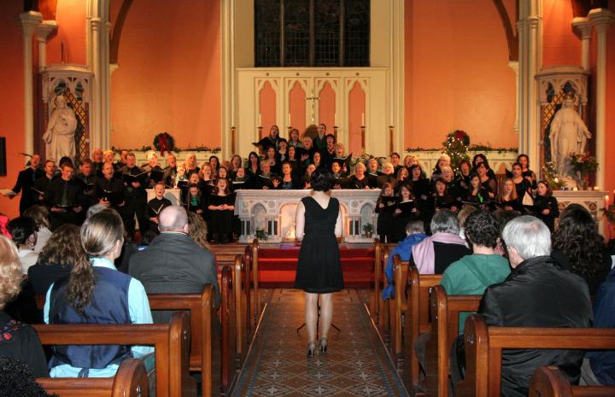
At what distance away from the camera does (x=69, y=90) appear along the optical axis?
1319 centimetres

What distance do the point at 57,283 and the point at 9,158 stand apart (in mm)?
10552

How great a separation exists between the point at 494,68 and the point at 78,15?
921cm

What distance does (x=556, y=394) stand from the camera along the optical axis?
2123mm

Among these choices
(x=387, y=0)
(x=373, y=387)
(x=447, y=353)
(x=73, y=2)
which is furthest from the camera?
(x=387, y=0)

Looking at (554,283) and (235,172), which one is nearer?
(554,283)

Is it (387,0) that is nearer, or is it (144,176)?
(144,176)

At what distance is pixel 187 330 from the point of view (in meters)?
3.25

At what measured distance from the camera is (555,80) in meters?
13.0

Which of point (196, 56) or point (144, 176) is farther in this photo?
point (196, 56)

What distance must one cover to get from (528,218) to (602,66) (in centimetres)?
1029

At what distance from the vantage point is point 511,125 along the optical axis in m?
16.5

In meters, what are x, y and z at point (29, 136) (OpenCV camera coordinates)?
(-4.98, -1.12, 12.84)

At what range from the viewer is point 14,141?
12906mm

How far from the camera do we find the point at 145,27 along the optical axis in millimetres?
16812

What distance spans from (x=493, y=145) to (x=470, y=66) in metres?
1.95

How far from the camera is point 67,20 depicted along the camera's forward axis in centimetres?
1335

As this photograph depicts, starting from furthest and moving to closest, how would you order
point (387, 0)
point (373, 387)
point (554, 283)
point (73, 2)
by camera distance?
point (387, 0), point (73, 2), point (373, 387), point (554, 283)

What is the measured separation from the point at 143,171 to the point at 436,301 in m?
8.57

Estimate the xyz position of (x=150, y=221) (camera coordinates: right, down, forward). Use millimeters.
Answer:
(-2331, 343, 10664)

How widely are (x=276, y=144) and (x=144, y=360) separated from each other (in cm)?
991

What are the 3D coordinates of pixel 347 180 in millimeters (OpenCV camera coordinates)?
(667, -301, 12047)

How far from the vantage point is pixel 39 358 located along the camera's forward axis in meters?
2.38
